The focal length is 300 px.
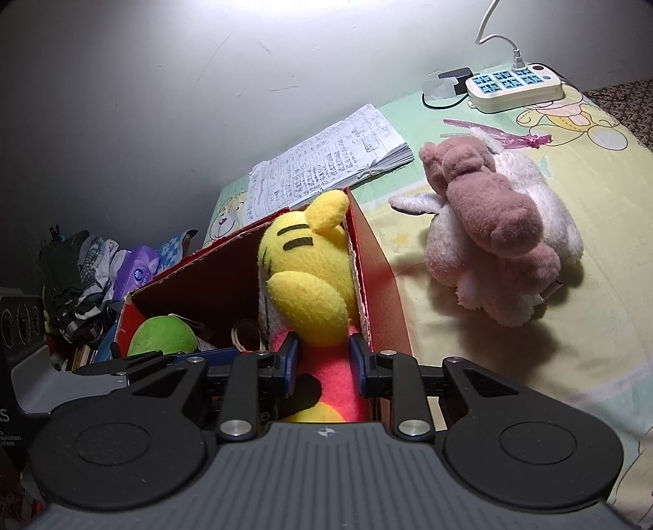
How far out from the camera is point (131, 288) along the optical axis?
56.2cm

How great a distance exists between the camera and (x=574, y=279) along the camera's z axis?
21.2cm

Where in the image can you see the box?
(380, 265)

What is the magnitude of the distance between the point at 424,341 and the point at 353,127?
41.6 centimetres

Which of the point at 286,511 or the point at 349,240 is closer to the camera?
the point at 286,511

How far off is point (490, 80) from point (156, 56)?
0.613m

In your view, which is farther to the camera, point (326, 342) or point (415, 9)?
point (415, 9)

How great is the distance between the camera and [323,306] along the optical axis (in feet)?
0.464

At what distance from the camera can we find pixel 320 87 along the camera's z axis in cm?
51.8

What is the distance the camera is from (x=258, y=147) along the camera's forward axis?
608 mm

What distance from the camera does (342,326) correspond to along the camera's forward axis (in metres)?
0.139

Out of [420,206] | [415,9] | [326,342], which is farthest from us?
[415,9]

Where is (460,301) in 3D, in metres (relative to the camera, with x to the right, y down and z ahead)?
(0.103, 0.028, 0.220)

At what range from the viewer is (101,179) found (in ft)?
1.992

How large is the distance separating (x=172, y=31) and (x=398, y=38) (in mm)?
424

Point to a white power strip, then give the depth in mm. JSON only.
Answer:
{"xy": [514, 88], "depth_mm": 350}

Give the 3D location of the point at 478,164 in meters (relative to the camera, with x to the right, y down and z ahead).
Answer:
(0.101, -0.068, 0.179)

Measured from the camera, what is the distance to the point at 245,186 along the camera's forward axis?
0.611 m

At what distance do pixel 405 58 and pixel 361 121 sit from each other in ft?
0.533
